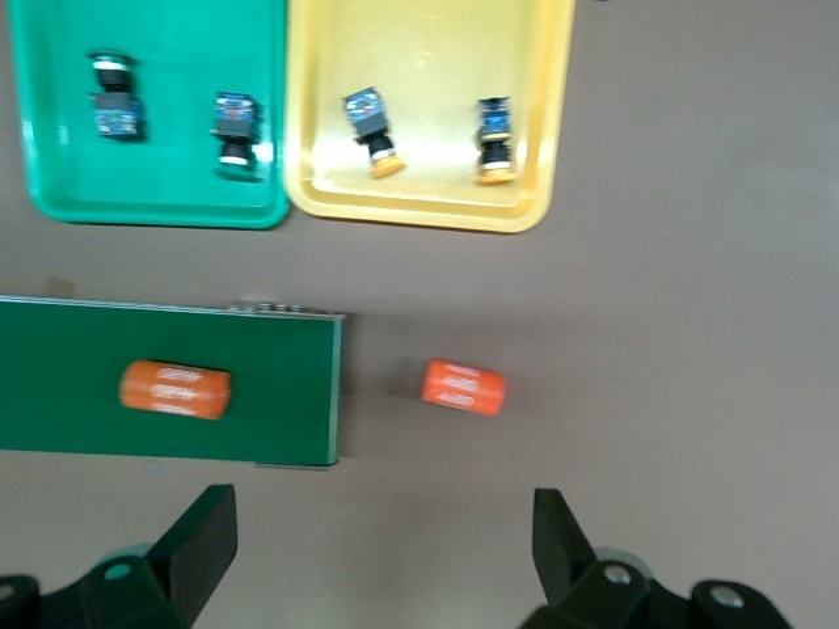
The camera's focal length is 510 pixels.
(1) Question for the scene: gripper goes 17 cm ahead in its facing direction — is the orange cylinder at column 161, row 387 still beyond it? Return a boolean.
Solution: true
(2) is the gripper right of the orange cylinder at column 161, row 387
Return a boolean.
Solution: true
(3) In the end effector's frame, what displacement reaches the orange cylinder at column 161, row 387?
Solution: 23.1 cm to the left, 4.2 cm down, 30.8 cm forward
